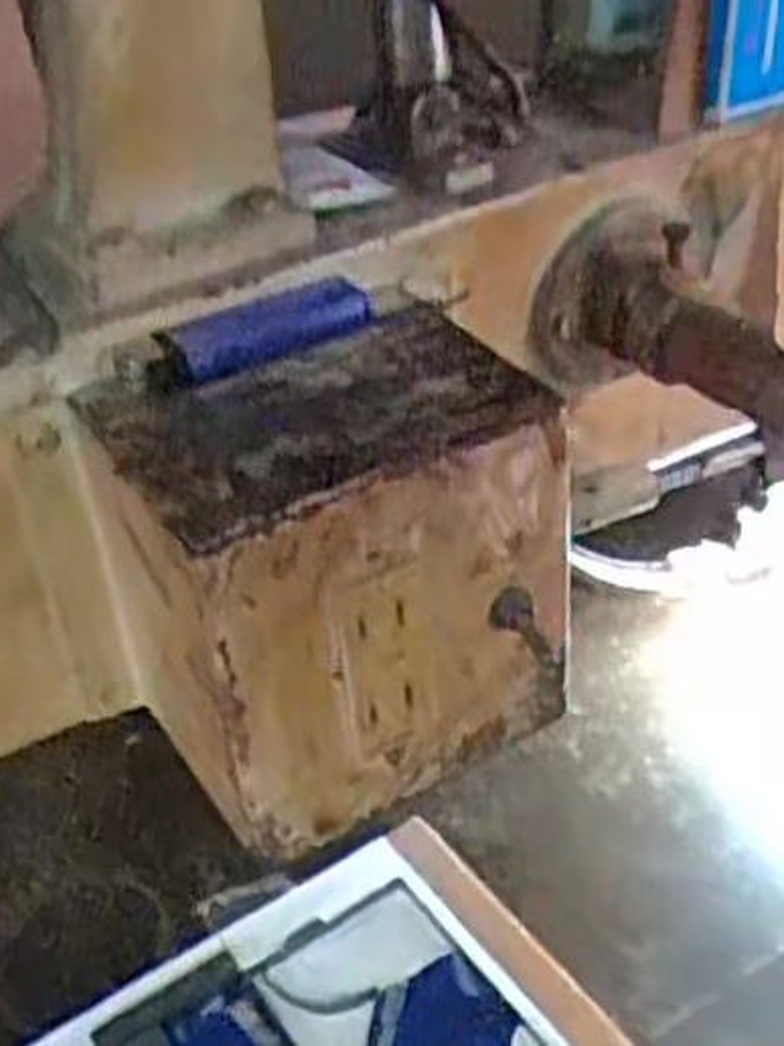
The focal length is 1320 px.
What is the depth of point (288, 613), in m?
0.374
